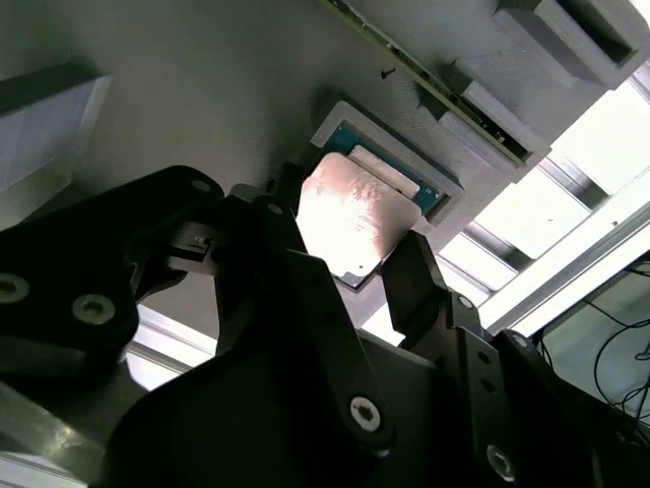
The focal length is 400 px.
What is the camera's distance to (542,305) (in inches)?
7.75

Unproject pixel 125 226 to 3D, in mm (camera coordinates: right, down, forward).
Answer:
(-42, -3, 85)

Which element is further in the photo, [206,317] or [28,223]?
[206,317]

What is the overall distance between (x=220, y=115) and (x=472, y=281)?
0.134m

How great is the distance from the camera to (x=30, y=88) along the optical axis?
111mm

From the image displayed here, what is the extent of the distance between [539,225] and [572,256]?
0.026 m

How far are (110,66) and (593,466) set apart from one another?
172 mm

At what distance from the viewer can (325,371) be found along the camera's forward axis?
6.8 cm

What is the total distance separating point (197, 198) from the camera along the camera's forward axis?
0.104 m

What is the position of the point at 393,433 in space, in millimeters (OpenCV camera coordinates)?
(11, 31, 65)

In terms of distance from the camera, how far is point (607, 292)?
106.9 cm

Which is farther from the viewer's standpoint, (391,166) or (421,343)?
(391,166)

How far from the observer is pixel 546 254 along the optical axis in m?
0.182

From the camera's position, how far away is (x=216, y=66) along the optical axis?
0.135m

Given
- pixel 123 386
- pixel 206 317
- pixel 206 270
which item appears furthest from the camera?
pixel 206 317

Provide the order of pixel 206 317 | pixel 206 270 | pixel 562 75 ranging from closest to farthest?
pixel 206 270
pixel 562 75
pixel 206 317

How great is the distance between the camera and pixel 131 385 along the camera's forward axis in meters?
0.066

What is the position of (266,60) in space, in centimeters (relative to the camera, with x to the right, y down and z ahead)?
(-1.9, -6.0, 13.4)

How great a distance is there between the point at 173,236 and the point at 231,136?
0.061 meters

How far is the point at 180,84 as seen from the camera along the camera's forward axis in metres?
0.138

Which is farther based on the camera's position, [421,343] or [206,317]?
[206,317]

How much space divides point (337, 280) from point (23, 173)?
0.115 meters

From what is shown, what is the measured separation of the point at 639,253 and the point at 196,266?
190mm
